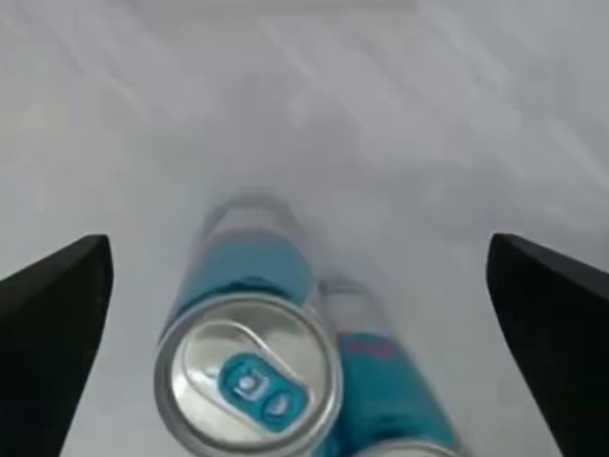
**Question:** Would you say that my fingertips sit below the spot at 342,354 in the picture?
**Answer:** No.

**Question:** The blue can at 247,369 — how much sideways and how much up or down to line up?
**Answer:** The move is 1.3 cm to the left and 4.7 cm down.

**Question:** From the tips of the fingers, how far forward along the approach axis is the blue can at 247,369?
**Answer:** 2.3 cm more.

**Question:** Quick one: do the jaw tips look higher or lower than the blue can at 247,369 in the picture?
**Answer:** In the picture, the jaw tips appear higher than the blue can at 247,369.

